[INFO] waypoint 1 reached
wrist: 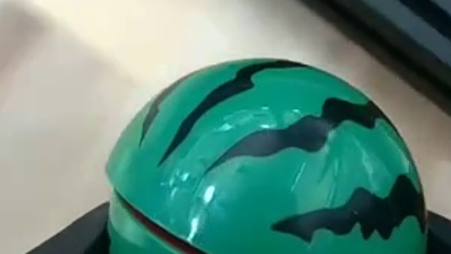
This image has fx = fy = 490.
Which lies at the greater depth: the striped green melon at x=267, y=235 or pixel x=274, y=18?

pixel x=274, y=18

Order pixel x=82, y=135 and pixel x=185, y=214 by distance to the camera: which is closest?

pixel x=185, y=214

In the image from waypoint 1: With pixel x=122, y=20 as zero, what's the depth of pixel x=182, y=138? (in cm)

-6.0

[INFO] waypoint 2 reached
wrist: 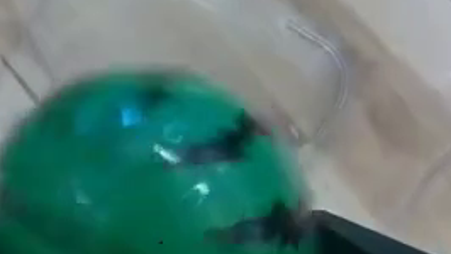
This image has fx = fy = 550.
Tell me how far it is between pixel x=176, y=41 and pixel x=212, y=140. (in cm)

16.8

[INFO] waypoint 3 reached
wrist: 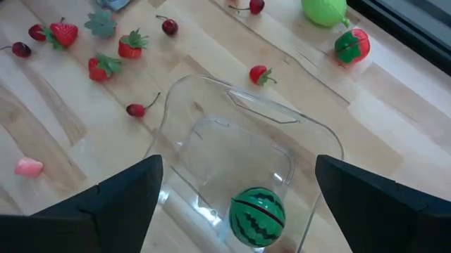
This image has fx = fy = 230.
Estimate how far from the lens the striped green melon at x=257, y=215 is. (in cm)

23.0

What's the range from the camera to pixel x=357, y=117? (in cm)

31.2

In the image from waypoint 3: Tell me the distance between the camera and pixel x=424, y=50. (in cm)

32.2

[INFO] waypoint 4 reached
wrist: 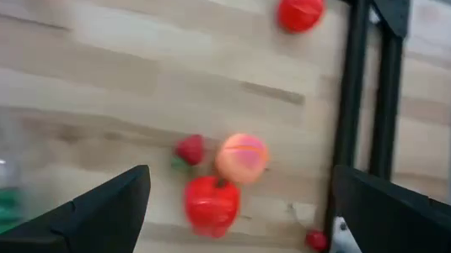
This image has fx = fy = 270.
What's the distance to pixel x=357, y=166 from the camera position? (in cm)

35.3

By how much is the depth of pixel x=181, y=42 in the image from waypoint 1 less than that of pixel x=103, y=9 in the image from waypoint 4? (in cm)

16.3

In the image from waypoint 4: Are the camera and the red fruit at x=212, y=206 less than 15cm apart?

no

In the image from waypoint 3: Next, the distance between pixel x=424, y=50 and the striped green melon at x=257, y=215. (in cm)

33.0

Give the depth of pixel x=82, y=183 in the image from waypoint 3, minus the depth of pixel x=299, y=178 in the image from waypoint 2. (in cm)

4.2

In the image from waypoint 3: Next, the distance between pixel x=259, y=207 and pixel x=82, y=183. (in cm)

23.5

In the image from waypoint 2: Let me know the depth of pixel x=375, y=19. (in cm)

26.9

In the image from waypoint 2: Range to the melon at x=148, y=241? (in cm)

8.8

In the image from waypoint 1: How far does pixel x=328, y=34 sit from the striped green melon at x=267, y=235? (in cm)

9.4

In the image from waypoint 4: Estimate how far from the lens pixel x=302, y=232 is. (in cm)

32.9

